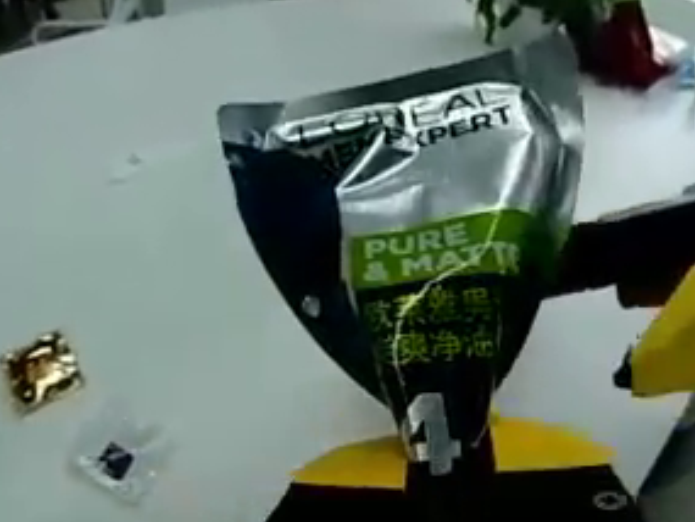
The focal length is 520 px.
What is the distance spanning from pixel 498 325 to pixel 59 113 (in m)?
0.759

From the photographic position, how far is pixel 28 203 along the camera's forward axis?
0.505 meters

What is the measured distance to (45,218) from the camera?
49.1 centimetres

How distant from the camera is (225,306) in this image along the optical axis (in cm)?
43.0

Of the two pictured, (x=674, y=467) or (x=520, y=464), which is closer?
(x=520, y=464)

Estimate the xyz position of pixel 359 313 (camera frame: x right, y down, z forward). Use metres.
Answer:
(0.002, 0.011, 0.112)

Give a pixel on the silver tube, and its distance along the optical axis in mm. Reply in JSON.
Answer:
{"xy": [418, 245], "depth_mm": 110}

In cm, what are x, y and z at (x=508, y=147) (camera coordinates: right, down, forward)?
(3.8, -2.7, 11.6)

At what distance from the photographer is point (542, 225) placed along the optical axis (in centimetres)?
11.0

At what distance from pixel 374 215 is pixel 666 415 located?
1.225ft

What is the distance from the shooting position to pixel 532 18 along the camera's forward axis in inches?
36.69

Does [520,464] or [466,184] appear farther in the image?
[466,184]

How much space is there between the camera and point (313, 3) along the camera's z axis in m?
1.185

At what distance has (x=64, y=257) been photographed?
0.452 metres

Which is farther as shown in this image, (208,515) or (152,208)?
(152,208)

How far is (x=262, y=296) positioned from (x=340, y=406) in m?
0.125

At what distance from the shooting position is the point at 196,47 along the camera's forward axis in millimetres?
892

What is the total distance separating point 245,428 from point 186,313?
12.0 centimetres
